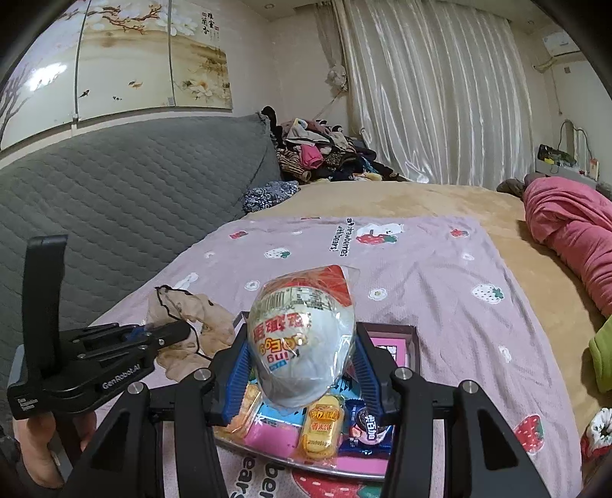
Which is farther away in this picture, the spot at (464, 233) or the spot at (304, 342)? The spot at (464, 233)
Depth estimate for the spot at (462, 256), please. 19.1 in
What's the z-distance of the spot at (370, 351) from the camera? 3.3 in
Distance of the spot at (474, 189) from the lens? 42.4 in
